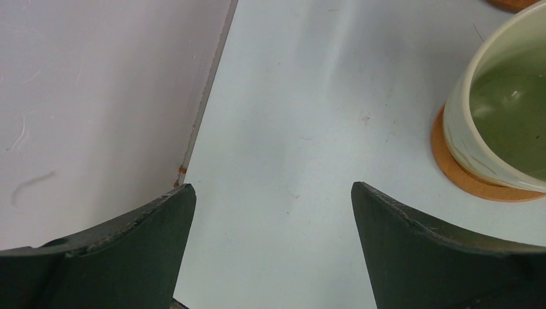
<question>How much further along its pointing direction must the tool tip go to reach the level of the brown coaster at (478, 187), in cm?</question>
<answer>2.7</answer>
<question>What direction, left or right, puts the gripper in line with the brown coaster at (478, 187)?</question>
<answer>right</answer>
